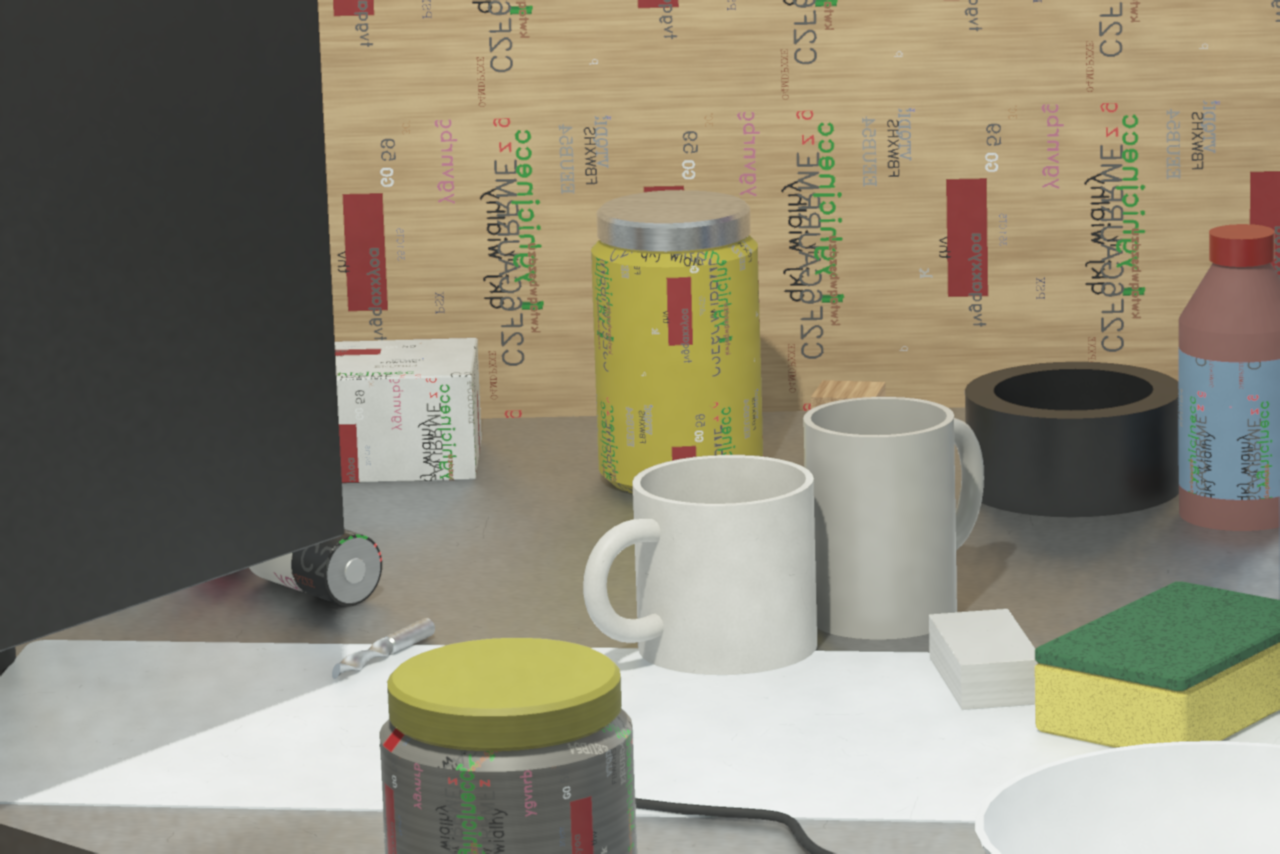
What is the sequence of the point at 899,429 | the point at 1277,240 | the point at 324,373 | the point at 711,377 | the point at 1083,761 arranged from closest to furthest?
the point at 1083,761
the point at 324,373
the point at 899,429
the point at 711,377
the point at 1277,240

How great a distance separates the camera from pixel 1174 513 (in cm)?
232.1

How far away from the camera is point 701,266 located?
233.8 centimetres

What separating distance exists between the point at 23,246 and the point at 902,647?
45.9 centimetres

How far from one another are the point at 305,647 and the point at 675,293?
287 millimetres

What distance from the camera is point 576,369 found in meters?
2.55

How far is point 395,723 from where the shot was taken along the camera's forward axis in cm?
165.1

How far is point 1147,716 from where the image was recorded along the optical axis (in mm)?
1988

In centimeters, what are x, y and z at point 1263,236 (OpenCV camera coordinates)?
(28.6, -8.7, 227.2)

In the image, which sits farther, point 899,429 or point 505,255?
point 505,255

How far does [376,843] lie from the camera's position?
6.322 ft

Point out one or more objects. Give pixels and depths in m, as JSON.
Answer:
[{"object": "bottle", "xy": [1231, 386], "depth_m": 2.273}, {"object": "mug", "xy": [715, 566], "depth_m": 2.096}]

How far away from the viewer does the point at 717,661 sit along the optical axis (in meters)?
2.11

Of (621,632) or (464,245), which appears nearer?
(621,632)

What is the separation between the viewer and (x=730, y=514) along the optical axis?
2090 millimetres

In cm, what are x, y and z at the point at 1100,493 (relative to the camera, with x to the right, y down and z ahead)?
(21.5, 3.1, 231.8)

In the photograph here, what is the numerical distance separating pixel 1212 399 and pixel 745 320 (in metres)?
0.23

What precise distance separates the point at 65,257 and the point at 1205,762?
477 mm
